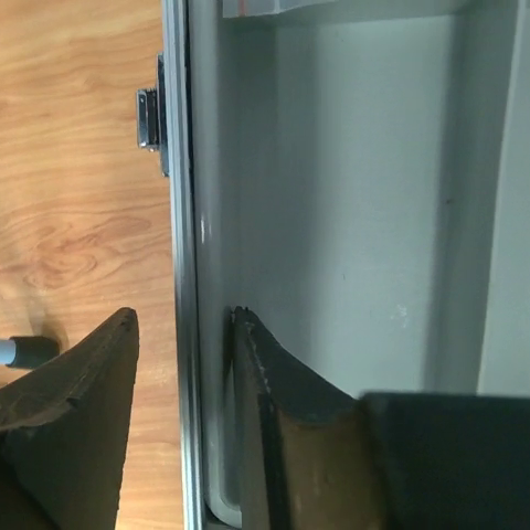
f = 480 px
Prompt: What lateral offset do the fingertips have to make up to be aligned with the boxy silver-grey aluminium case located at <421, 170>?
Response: right by 9.1 centimeters

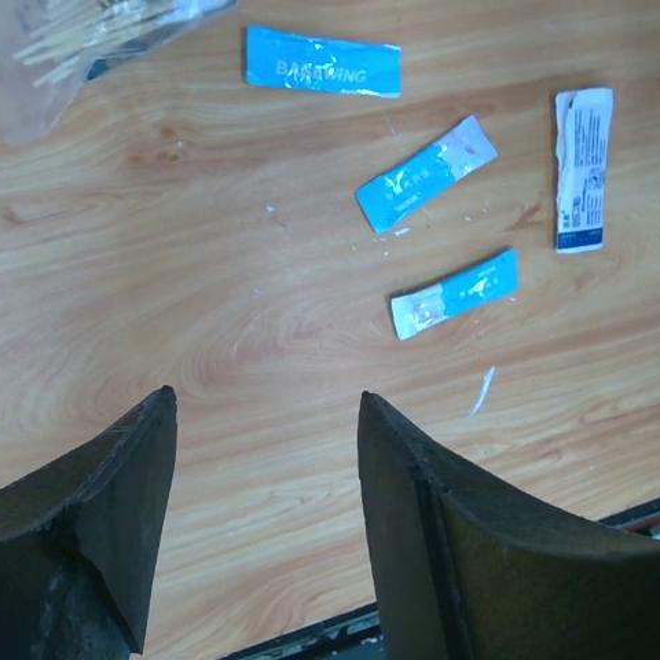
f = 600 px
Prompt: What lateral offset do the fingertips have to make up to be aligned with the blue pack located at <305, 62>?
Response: right by 1.7 centimeters

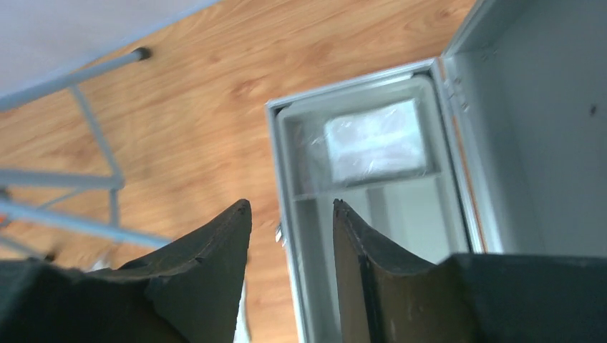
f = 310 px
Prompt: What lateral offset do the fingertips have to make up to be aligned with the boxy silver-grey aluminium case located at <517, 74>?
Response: right by 15.9 centimeters

